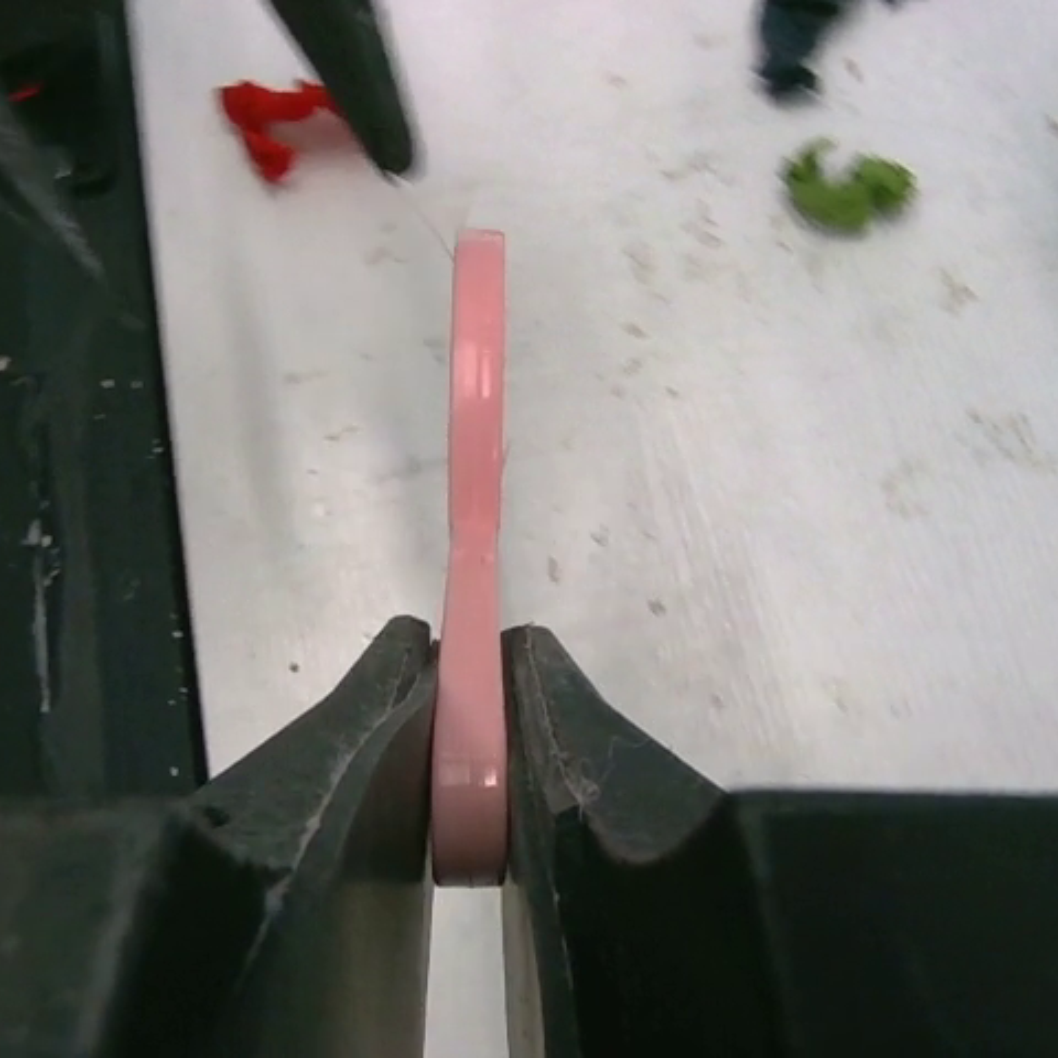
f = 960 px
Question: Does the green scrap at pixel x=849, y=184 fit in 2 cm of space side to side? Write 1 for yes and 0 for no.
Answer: 0

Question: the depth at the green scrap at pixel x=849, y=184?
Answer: 40.5 cm

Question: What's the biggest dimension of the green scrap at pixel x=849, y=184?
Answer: 5.5 cm

